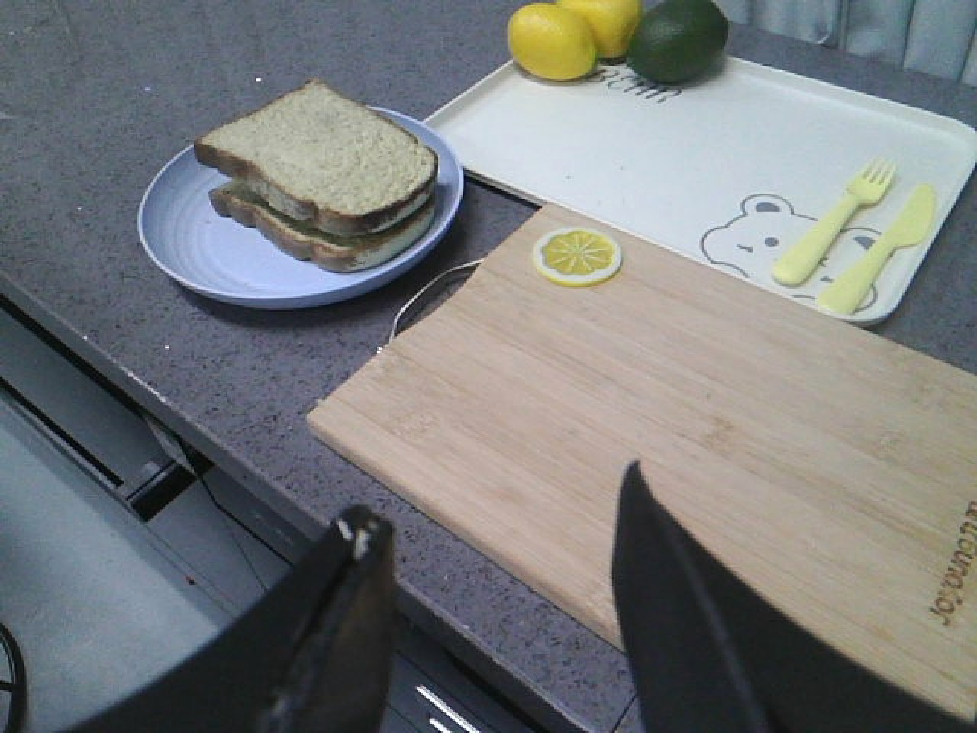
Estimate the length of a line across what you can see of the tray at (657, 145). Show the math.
Real span: about 37.8 cm
Opposite edges: (502, 67), (938, 234)
Span in pixels = sqrt((938 - 502)^2 + (234 - 67)^2) = 467 px
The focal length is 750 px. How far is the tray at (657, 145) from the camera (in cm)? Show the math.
Distance from the camera = focal length * real span / span in pixels = 750 * 37.8 / 467 = 60.7 cm
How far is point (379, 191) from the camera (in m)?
0.49
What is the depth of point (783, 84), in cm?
65.2
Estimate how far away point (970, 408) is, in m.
0.40
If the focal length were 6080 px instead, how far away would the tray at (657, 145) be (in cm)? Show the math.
Distance from the camera = focal length * real span / span in pixels = 6080 * 37.8 / 467 = 492.1 cm
